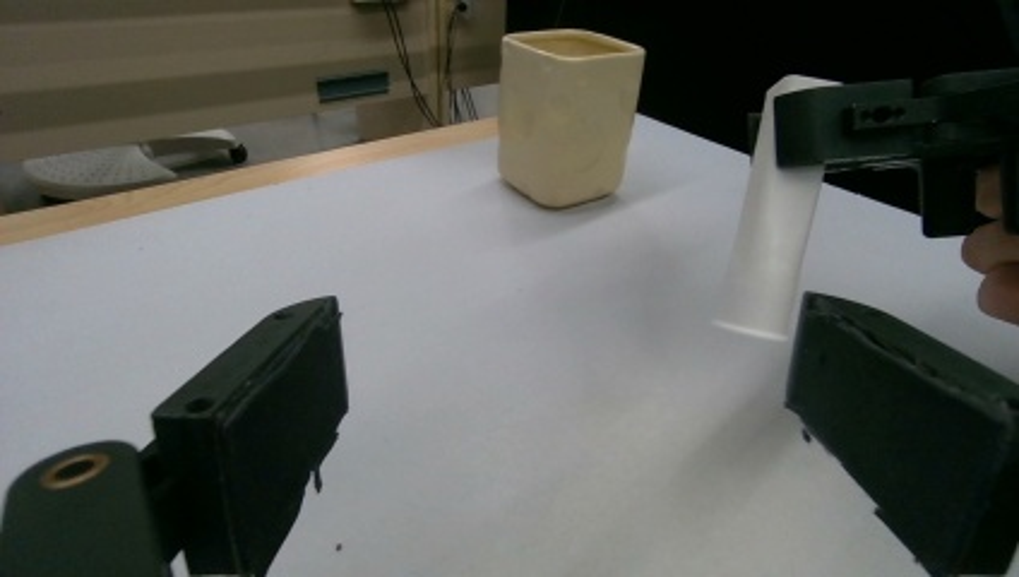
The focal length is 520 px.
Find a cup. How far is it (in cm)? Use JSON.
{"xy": [570, 70], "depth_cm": 32.7}
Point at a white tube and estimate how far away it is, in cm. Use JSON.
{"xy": [784, 188], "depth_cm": 17.3}
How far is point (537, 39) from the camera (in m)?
0.387
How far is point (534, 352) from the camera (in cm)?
26.7
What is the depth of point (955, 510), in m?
0.062
